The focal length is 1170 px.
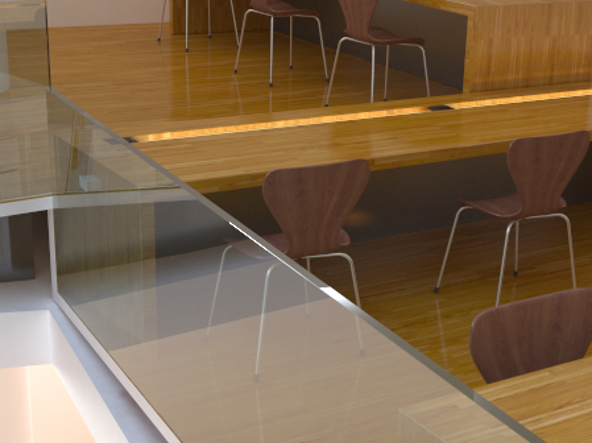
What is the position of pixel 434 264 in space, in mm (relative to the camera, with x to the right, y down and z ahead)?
(578, 178, 4845)

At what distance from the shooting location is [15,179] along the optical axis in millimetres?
4271

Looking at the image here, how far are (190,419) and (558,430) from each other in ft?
4.44

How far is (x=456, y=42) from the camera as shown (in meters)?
6.44

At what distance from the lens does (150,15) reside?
8.34 metres

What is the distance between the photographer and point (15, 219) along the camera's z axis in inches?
180

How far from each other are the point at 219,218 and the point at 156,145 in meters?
1.35

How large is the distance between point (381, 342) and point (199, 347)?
3.34 feet

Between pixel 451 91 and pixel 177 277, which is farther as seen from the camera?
pixel 451 91

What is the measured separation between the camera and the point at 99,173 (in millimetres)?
3773

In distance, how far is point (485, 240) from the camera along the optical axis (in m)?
5.15

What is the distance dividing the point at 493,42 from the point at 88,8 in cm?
370

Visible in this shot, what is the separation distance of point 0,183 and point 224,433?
163cm

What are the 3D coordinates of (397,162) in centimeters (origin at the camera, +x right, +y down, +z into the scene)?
(36, -21, 417)

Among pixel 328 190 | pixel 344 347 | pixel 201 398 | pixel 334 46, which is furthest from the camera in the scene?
pixel 334 46

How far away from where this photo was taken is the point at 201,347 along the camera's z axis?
312cm

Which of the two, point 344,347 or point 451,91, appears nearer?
point 344,347

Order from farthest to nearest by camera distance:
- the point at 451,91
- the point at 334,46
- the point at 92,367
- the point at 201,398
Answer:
the point at 334,46 > the point at 451,91 > the point at 92,367 > the point at 201,398

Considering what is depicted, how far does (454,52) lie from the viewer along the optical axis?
6.47 metres

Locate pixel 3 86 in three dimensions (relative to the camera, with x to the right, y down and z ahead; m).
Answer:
(-1.00, -0.46, 4.16)

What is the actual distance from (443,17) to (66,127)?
3042 millimetres

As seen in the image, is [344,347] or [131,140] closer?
[344,347]

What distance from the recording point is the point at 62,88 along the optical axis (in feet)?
20.2
